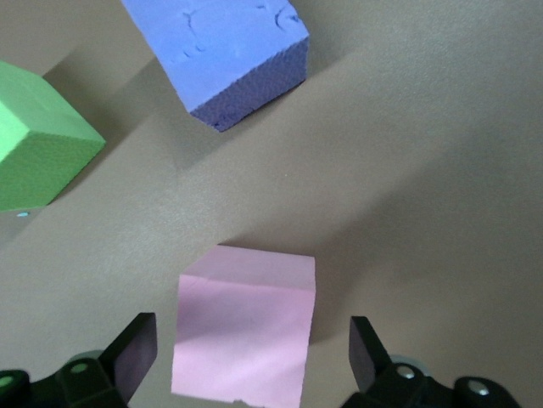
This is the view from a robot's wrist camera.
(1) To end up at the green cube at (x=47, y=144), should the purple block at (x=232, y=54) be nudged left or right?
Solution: Left
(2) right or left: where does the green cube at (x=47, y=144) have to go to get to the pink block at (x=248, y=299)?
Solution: Right
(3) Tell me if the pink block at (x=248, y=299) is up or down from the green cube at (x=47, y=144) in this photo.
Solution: Down
